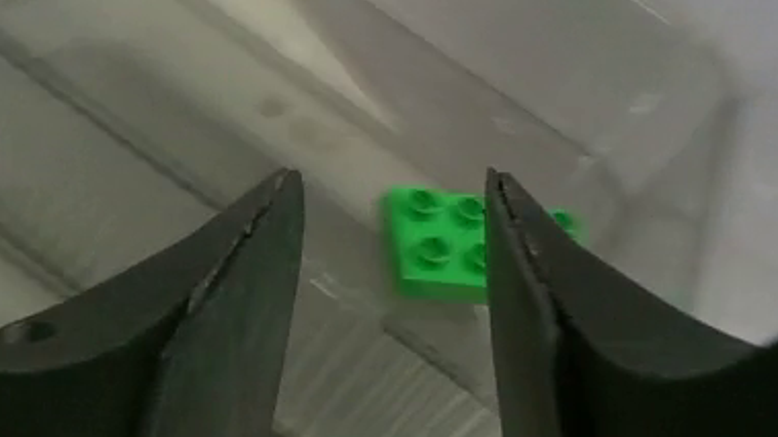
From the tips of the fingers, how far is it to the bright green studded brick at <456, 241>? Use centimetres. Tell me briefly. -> Looks like 8.1 centimetres.
